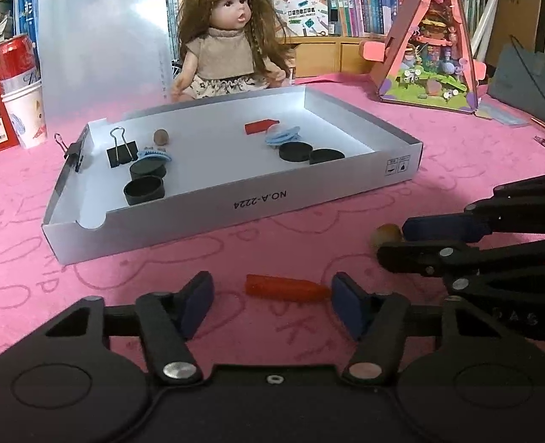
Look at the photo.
**Find which of pixel 479,213 and pixel 205,59 lies farther from the camera.**
pixel 205,59

**What's the distance to pixel 27,316 from the camera position?**
14.8 centimeters

**Check whether pixel 468,343 lies at a greater depth than pixel 203,218. Answer yes or no.**
no

**Measured from the camera, is pixel 117,257 farther than pixel 158,97? Answer yes or no.**
no

**Estimate the distance that separates pixel 479,213 and pixel 468,343.**
12.3 centimeters

